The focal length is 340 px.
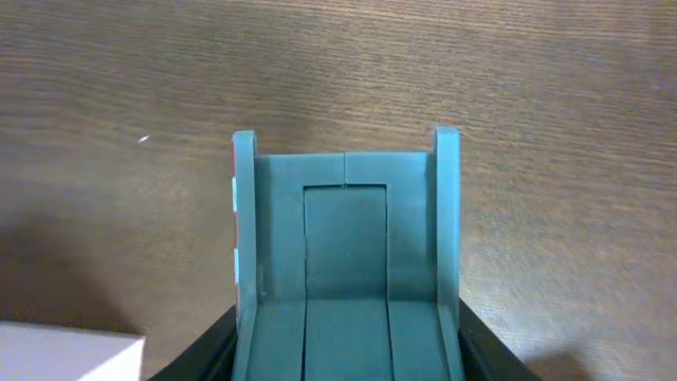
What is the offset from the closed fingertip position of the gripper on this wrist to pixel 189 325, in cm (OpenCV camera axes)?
(-9.3, 5.2, 12.3)

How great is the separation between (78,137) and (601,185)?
1.125 ft

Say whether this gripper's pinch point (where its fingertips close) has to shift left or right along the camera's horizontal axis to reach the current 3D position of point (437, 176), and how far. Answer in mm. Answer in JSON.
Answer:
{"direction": "right", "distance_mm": 23}

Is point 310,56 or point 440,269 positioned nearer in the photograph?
point 440,269

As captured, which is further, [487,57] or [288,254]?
[487,57]

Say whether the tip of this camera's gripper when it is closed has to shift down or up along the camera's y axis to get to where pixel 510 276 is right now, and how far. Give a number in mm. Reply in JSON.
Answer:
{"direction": "down", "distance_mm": 20}

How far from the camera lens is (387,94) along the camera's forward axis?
224 millimetres

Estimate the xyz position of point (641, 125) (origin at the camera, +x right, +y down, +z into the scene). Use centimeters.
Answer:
(19.8, -4.1, 21.9)

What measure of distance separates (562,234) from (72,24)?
0.353 metres

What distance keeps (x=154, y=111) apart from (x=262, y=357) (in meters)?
0.206

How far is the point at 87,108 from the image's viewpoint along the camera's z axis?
0.227m

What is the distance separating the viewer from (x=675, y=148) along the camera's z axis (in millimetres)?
218

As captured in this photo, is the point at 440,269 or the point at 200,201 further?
the point at 200,201

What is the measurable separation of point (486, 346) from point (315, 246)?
0.131ft

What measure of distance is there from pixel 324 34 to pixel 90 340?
0.790 ft

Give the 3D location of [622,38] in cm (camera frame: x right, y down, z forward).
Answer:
(18.8, -9.9, 22.3)

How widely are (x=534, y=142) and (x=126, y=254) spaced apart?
27.4 cm

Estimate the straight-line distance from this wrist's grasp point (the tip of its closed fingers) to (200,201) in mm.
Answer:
157

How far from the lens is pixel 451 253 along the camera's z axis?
7.7cm

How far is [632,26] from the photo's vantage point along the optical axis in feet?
0.733

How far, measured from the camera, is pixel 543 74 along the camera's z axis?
223mm

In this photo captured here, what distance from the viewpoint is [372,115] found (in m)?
0.223

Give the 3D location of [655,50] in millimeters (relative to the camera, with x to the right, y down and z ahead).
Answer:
(208, -90, 222)

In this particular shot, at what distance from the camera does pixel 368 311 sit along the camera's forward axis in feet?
0.250

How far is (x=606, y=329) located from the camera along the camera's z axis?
211mm
